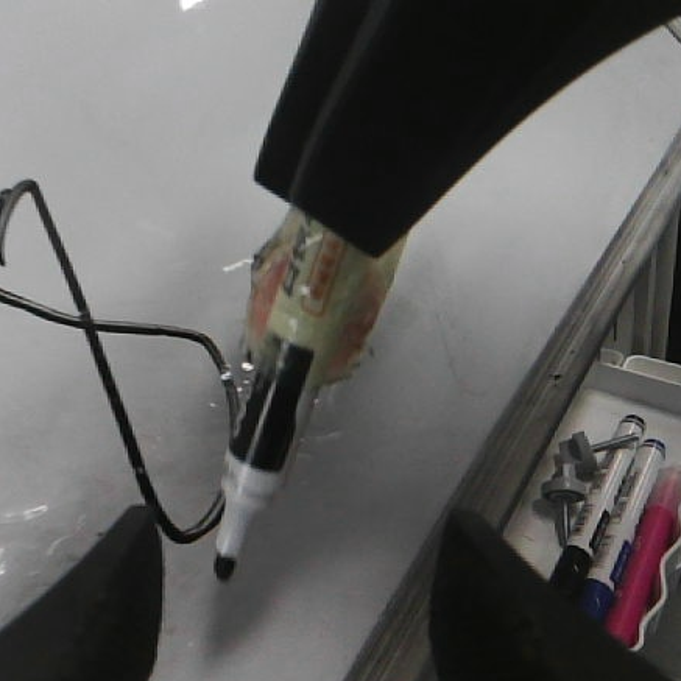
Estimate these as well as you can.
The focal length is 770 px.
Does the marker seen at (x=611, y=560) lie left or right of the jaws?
The answer is right.
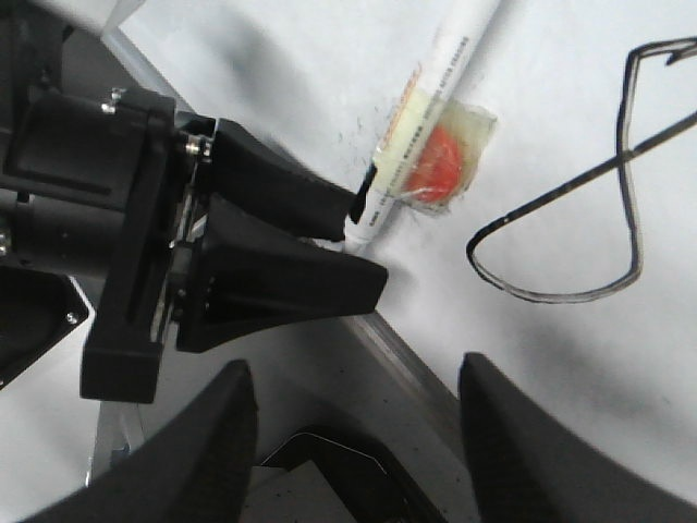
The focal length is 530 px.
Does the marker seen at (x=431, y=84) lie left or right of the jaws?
The answer is right.
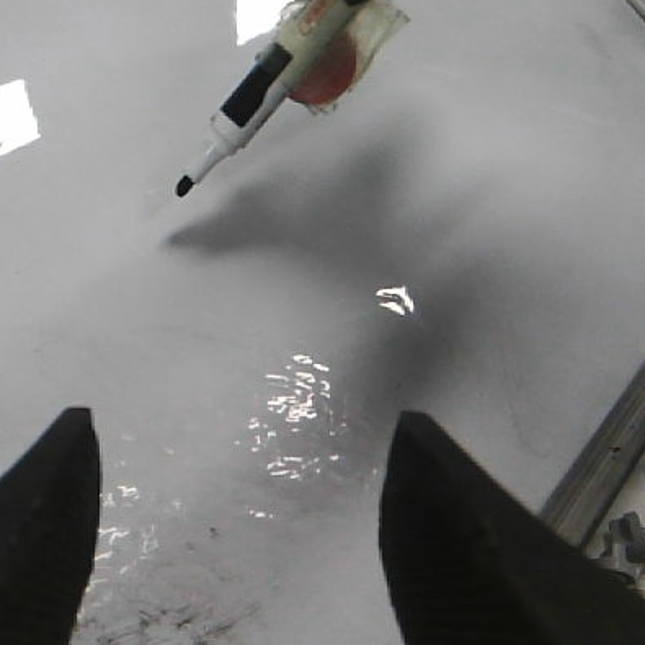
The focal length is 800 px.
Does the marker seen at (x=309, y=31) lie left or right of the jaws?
The answer is right.
